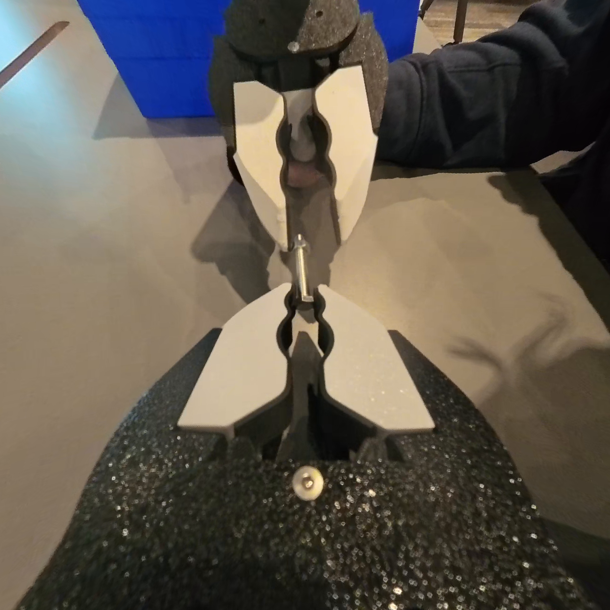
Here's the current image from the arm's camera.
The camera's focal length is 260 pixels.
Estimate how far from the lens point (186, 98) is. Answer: 26.5 cm.
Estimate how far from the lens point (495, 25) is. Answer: 242.8 cm.
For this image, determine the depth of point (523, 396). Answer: 15.1 cm.
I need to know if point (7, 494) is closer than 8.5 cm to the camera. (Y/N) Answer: N.
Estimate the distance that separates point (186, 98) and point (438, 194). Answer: 27.1 cm.
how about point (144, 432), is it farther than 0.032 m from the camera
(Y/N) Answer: Y.
